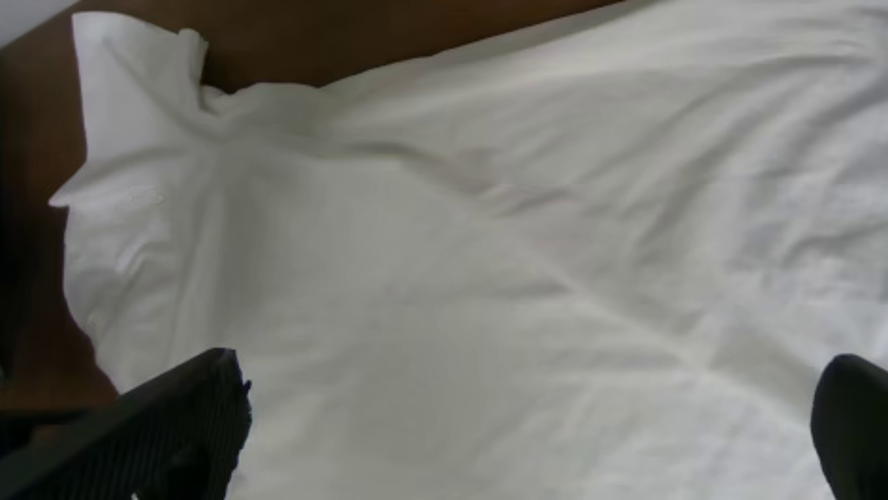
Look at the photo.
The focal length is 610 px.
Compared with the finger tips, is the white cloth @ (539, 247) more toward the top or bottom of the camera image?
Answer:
top
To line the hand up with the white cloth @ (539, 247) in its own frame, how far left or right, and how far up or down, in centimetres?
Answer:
0.3 right and 11.1 down
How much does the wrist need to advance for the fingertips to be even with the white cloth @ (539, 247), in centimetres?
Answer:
21.2
